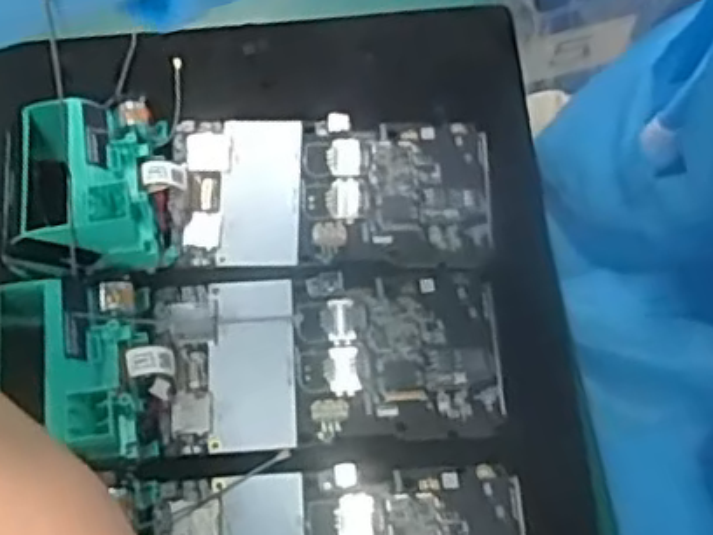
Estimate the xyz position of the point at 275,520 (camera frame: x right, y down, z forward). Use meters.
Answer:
(-0.029, 0.090, 0.347)

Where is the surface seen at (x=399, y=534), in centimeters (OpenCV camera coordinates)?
(1.5, 9.4, 34.4)

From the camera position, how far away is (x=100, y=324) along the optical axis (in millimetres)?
356

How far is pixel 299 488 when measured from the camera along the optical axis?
351 mm

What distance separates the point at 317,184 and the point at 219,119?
0.05 m

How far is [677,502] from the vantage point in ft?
1.36

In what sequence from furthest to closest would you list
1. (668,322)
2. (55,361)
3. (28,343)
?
1. (668,322)
2. (28,343)
3. (55,361)

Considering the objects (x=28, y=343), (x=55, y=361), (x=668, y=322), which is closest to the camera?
(x=55, y=361)

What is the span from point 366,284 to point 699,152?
0.14 metres

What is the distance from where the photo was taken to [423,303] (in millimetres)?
380

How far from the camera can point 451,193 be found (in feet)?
1.31

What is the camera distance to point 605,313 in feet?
1.43

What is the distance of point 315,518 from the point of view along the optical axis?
34.7 cm

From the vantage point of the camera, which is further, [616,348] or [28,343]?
[616,348]

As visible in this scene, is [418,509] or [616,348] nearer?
[418,509]

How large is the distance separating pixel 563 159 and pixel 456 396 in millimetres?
162

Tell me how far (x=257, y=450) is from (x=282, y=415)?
16 millimetres

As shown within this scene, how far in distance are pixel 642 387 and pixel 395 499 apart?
0.14 metres

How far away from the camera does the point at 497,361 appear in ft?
1.22

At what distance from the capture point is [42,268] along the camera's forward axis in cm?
36.9

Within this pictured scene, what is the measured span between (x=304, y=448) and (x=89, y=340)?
8.8 centimetres

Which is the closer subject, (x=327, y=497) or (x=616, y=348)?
(x=327, y=497)

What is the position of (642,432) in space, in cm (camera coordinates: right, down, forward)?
(12.5, 7.2, 42.7)
